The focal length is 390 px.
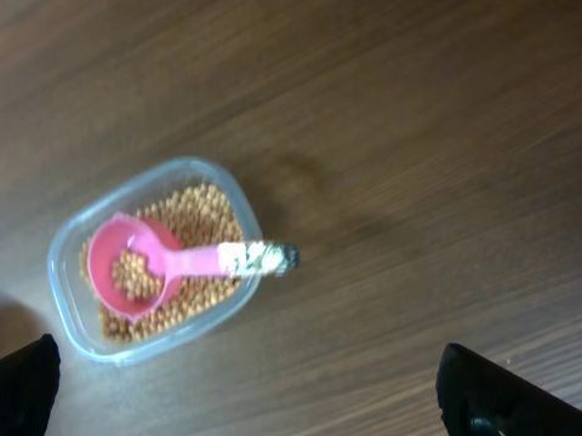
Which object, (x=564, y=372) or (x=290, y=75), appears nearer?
(x=564, y=372)

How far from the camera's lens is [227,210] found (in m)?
0.299

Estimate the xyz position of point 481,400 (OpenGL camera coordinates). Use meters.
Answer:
(0.038, -0.036, -0.082)

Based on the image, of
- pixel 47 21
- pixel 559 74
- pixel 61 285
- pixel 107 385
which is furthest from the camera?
pixel 47 21

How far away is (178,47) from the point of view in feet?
1.223

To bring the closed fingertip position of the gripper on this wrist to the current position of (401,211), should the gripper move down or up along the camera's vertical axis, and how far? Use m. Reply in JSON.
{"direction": "up", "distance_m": 0.040}

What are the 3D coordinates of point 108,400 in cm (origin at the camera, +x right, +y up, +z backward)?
(-16.2, -16.3, -33.3)

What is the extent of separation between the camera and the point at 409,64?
33.4cm

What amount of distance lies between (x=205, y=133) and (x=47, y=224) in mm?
185

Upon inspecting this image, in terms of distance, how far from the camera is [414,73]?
0.333 m

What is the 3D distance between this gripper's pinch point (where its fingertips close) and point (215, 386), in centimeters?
25.6

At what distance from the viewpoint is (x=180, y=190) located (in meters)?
0.303

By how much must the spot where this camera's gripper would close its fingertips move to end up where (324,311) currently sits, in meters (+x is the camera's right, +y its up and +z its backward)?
(0.036, -0.040, -0.222)

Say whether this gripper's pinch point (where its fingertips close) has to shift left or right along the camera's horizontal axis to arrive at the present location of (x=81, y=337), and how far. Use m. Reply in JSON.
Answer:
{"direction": "left", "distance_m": 0.143}

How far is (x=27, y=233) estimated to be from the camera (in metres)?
0.371

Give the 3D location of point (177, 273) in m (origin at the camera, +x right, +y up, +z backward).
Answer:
(-0.081, -0.039, -0.274)

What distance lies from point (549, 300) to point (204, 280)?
0.247 metres

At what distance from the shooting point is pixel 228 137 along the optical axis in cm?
35.1

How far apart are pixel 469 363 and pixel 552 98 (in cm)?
30.0

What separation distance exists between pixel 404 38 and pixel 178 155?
22.0cm

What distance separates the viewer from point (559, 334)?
0.290 meters

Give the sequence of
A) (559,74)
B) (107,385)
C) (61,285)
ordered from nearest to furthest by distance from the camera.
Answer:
(61,285) → (559,74) → (107,385)

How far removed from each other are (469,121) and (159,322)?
0.937 feet

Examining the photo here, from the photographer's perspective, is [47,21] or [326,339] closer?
[326,339]

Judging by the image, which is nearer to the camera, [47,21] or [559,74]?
[559,74]

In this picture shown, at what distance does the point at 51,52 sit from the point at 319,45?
0.288 m

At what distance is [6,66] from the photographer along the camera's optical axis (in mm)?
405
